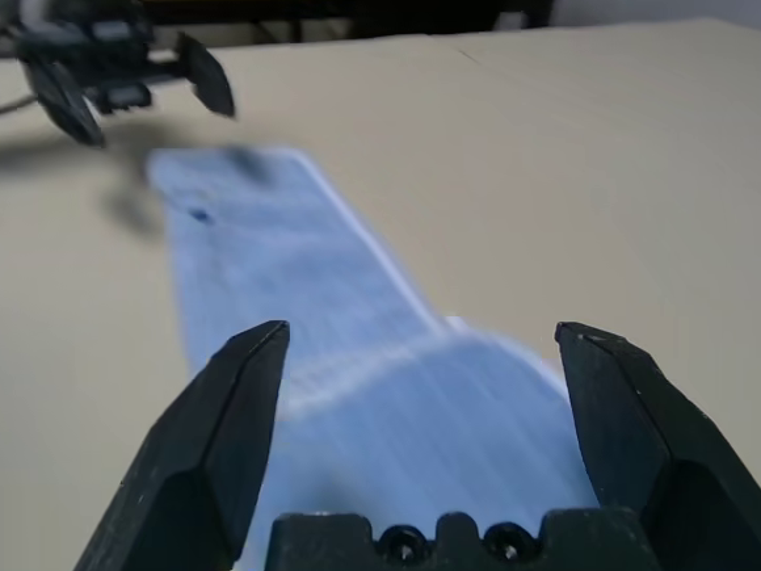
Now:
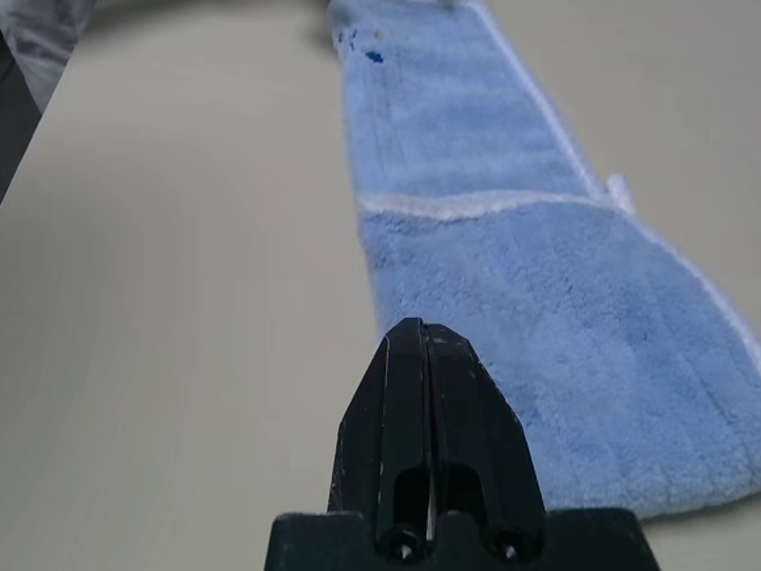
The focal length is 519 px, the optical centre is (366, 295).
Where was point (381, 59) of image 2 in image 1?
[207, 218]
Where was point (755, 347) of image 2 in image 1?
hidden
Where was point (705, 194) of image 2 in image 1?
[537, 318]
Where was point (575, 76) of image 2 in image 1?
[401, 216]
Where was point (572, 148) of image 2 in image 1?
[411, 290]
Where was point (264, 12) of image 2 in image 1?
[76, 175]
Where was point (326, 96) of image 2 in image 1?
[151, 262]
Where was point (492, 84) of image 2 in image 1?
[324, 233]
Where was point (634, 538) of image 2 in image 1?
on the gripper
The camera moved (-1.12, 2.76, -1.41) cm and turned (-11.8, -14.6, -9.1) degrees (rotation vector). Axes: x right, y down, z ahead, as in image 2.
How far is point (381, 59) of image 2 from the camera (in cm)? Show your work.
In image 1: (207, 218)
Lens distortion: small
With the camera's turn undone = (207, 218) rotated by (11.8, 14.6, 9.1) degrees = (362, 95)
Shift in y = 95 - 59 = 36 px
Pixels from centre = 95 - 295 = -200 px
Depth = (focal length × move down - pixels from centre × move ahead) / shift = (519 × 2.76 - (-200) × (-1.41)) / 36 = (1432.44 - 282) / 36 = 1150.44 / 36 = 32.0 cm
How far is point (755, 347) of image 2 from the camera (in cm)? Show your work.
In image 1: hidden, so can't triangulate
Estimated depth ≈ 18.5 cm
